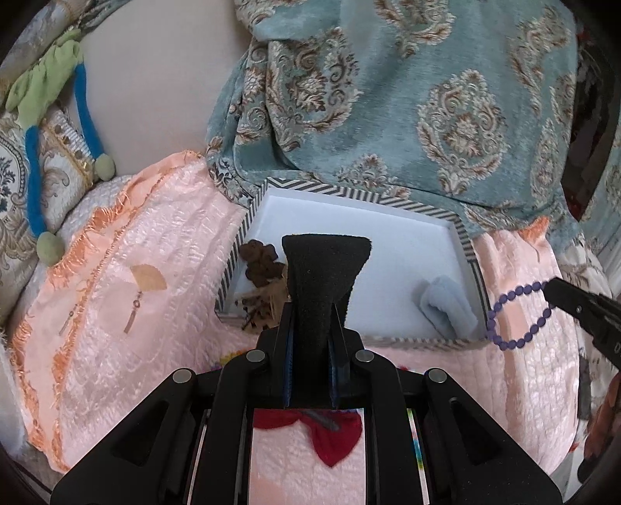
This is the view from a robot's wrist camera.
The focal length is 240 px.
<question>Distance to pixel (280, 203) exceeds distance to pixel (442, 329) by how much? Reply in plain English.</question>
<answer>4.8 in more distance.</answer>
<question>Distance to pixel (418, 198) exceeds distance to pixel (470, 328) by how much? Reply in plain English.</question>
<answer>6.6 in more distance.</answer>
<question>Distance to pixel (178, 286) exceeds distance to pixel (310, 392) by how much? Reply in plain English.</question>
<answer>7.1 in more distance.</answer>
